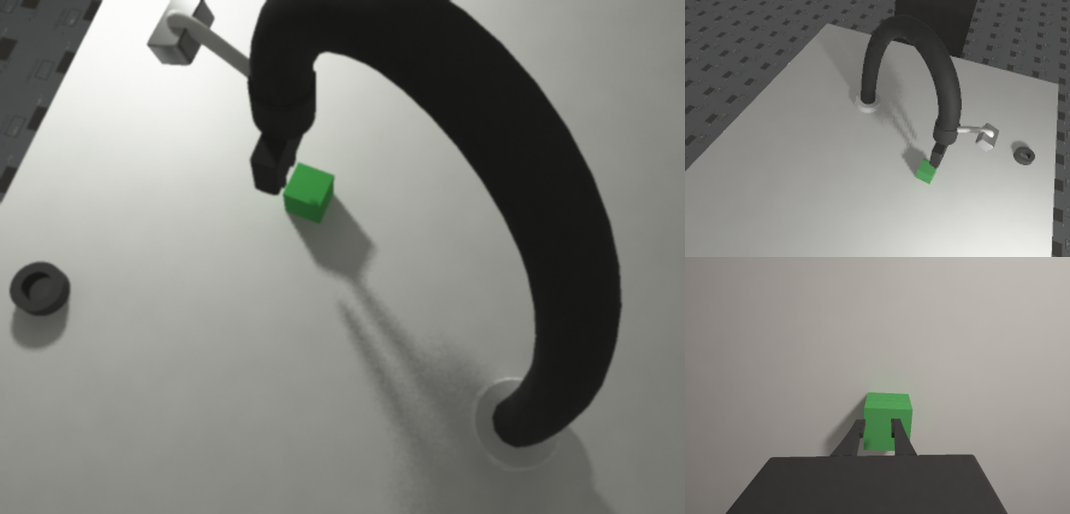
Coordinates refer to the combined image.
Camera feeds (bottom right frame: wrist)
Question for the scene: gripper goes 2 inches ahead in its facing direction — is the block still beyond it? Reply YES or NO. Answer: NO
